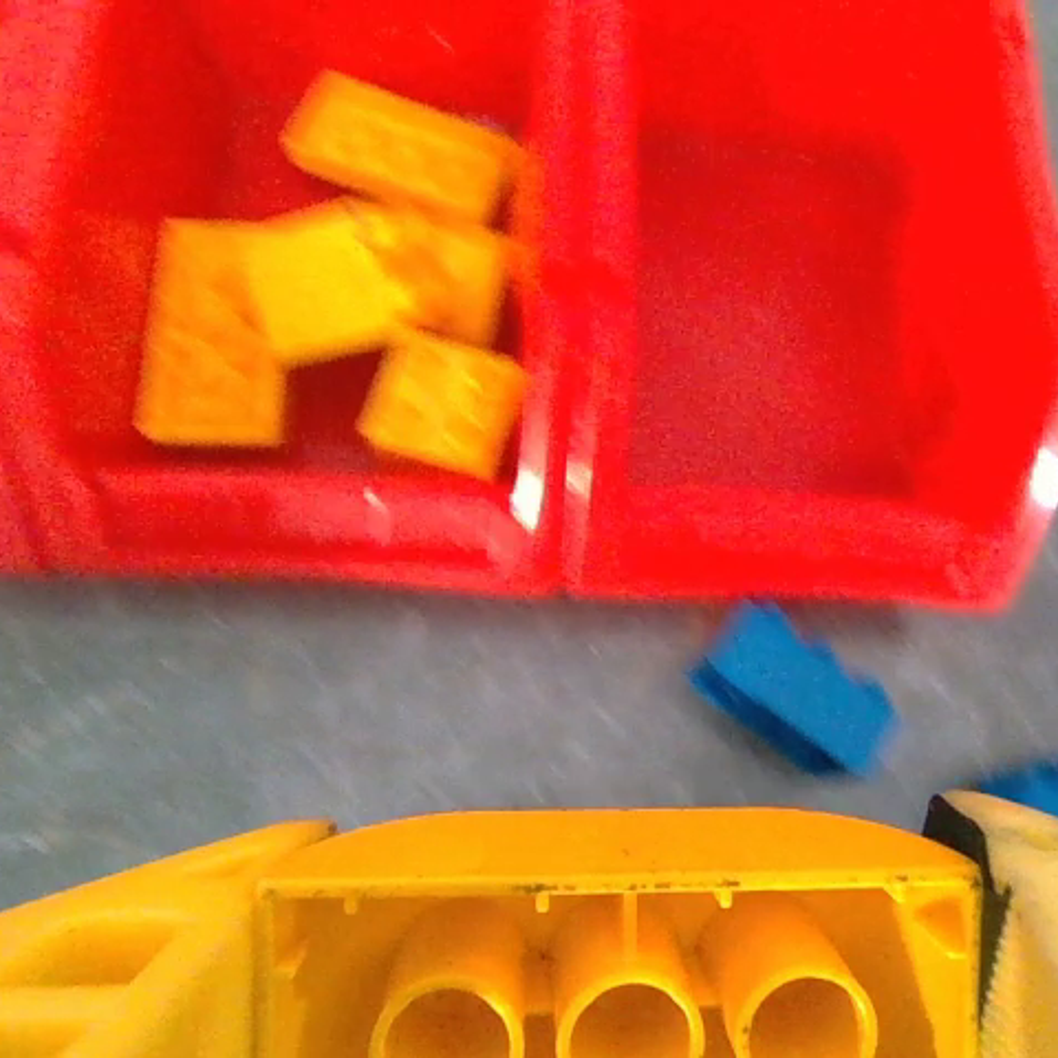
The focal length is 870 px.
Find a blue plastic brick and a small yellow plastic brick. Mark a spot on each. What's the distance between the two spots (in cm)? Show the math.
Blue plastic brick: pixel (781, 684), depth ≈ 21.7 cm
Small yellow plastic brick: pixel (444, 402), depth ≈ 21.5 cm
Gap in the image plane ≈ 10.9 cm
Depth gap = 21.7 - 21.5 = 0.2 cm
Total distance = √(gap in the image plane² + depth gap²) = √(10.9² + 0.2²) = 10.9 cm
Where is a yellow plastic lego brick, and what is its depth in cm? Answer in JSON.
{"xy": [212, 384], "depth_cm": 22.7}
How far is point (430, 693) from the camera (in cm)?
23.5
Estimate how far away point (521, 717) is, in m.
0.236
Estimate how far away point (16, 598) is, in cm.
22.9
